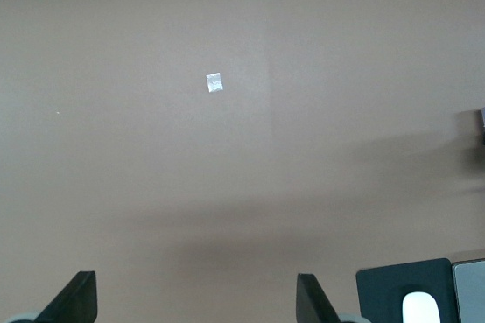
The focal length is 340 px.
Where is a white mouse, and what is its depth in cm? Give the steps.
Position in the image: (421, 314)
Endpoints: (403, 315), (439, 315)
Apparent size = 439 − 403 = 36 px
Physical size ≈ 5.9 cm
Depth = focal length × physical size ÷ apparent size = 340 × 5.9 ÷ 36 = 55.7 cm
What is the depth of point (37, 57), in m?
0.58
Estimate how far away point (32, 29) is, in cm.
58.2
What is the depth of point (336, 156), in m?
0.57
